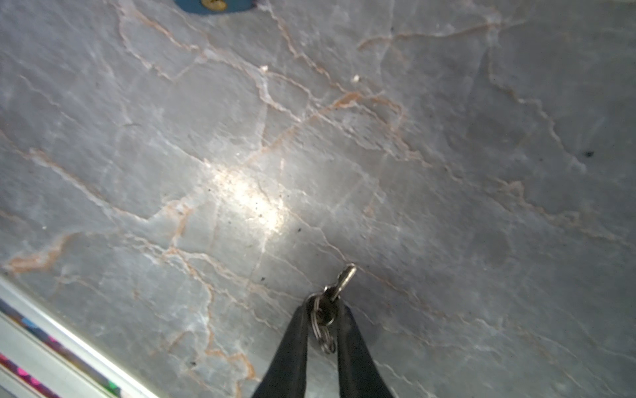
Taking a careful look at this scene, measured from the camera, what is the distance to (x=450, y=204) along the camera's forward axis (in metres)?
0.09

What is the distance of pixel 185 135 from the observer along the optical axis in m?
0.09

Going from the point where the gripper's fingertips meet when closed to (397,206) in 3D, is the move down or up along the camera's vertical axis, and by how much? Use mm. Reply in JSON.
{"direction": "up", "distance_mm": 45}

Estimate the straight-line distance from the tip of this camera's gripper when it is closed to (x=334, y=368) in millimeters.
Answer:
27

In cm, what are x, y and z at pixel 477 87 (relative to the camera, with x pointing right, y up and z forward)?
(5.4, 3.4, 7.8)

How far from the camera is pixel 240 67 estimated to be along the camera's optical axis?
0.08 m

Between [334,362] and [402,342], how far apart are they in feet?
0.10

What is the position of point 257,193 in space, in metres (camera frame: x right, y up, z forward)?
(-0.026, -0.001, 0.091)

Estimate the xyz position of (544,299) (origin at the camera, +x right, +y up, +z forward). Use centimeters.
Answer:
(8.9, -4.0, 8.9)

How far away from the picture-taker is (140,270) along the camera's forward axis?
10.2 cm

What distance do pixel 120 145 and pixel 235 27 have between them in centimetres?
6.6

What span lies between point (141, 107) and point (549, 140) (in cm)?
15.4

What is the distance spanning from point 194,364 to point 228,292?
4.2 centimetres

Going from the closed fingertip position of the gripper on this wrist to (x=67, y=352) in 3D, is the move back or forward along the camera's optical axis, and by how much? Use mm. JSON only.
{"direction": "forward", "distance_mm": 20}

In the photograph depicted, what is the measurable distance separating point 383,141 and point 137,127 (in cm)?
9.8

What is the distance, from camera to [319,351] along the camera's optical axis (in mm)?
101

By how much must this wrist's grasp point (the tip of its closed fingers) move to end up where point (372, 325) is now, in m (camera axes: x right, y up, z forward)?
(0.023, -0.004, 0.002)

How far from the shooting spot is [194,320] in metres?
0.10

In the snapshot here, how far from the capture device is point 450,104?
0.262 feet

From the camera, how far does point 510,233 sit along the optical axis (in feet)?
0.28

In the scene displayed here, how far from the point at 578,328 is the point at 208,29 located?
0.18m

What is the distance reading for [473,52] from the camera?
0.08 metres
